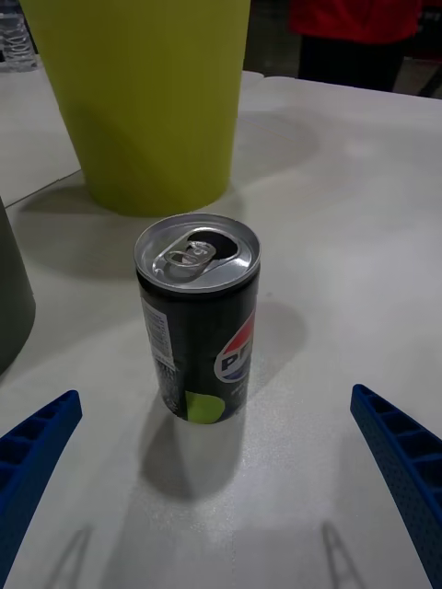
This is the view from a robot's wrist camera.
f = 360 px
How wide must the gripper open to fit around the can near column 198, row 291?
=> 4.7 cm
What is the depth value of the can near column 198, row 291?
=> 13.2 cm
